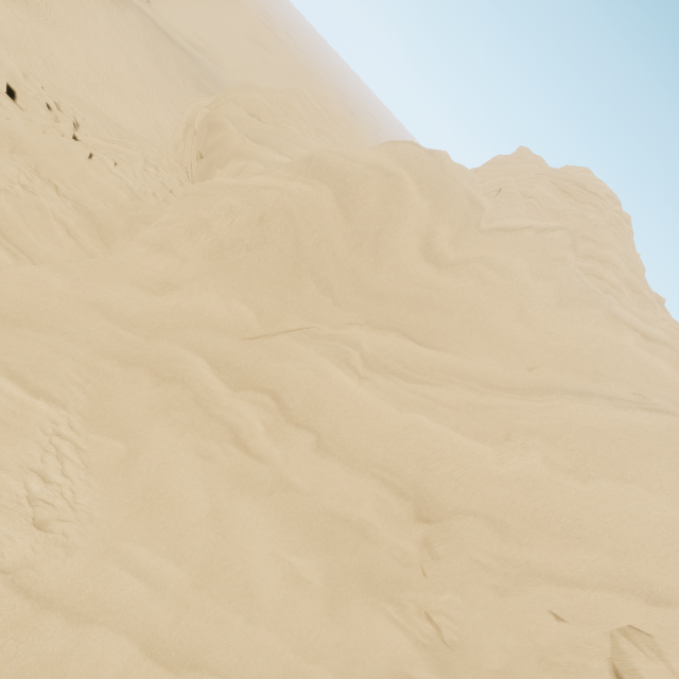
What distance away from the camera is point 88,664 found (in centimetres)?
480

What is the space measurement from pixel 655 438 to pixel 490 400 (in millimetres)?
2903

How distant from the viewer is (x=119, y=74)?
38531 millimetres

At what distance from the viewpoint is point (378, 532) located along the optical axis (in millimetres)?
6785

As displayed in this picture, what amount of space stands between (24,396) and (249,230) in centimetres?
516

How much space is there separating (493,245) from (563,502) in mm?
5682

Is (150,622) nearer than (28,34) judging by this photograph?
Yes

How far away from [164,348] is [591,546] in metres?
9.10

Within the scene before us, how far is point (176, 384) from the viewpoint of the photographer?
6.54m

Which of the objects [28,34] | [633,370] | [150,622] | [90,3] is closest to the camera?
[150,622]

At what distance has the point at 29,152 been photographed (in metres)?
12.7

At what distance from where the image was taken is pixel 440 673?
7113 mm

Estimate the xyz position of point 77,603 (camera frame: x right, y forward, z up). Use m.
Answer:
(-3.88, 5.04, -3.91)

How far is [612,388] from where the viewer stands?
24.5 ft

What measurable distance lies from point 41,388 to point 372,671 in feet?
27.0

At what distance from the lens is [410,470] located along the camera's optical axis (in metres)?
6.98

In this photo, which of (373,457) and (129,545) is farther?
(373,457)

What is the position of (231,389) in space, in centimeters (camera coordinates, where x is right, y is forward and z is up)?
(-216, 680, -101)

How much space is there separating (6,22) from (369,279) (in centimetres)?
4822

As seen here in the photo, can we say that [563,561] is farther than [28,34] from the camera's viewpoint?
No

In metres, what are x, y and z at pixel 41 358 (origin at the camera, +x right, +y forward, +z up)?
(-5.57, 6.35, -0.35)

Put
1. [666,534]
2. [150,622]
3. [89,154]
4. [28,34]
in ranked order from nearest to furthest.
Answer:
[150,622]
[666,534]
[89,154]
[28,34]

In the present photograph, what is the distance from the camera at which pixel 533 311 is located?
8.27m
